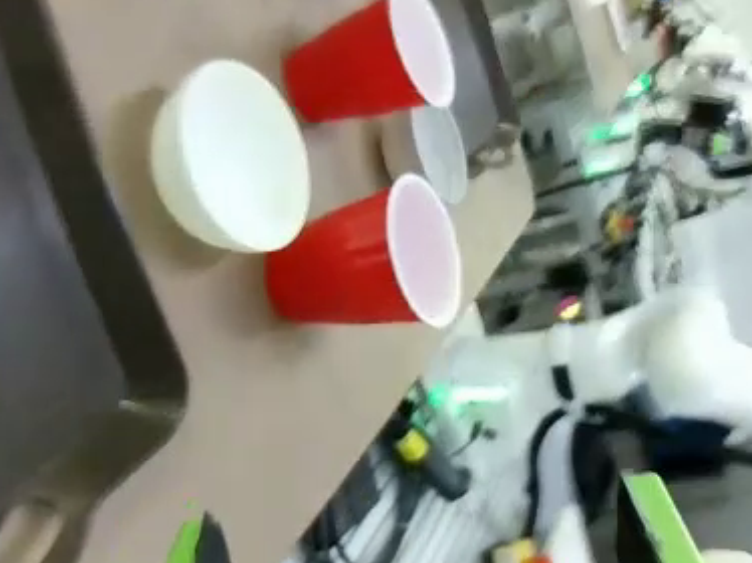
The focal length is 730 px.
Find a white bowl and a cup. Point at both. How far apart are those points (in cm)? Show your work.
White bowl: pixel (228, 153), depth: about 40.4 cm
Cup: pixel (377, 260), depth: about 42.5 cm
Offset across the image: about 10.4 cm
Depth offset = 42.5 - 40.4 = 2.1 cm
Distance = sqrt(offset across the image^2 + depth offset^2) = sqrt(10.4^2 + 2.1^2) = 10.6 cm
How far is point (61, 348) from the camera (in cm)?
31.7
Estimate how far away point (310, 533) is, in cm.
67.5
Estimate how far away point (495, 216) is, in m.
0.937
